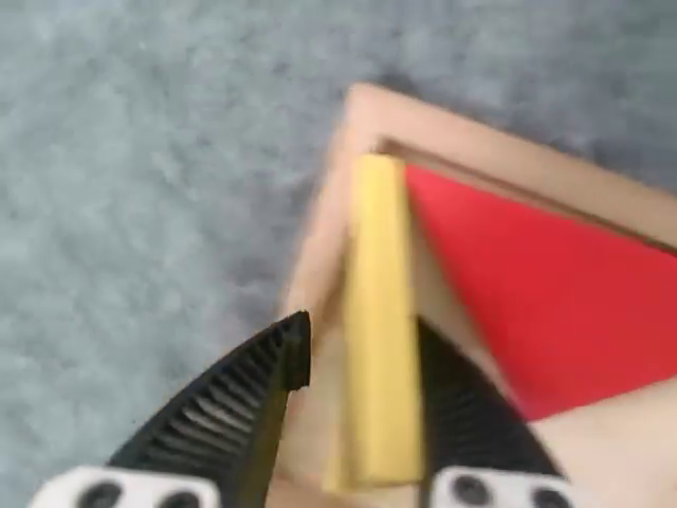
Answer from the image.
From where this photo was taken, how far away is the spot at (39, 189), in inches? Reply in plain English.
The distance between the lens and the spot at (39, 189) is 6.1 inches.
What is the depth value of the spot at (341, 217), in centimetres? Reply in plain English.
In this image, the depth of the spot at (341, 217) is roughly 12.4 centimetres.
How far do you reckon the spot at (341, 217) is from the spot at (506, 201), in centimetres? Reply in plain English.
distance from the spot at (341, 217) to the spot at (506, 201) is roughly 4.1 centimetres
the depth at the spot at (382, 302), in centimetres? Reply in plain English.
The spot at (382, 302) has a depth from the camera of 10.6 centimetres.
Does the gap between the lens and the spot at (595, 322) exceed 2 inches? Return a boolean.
True
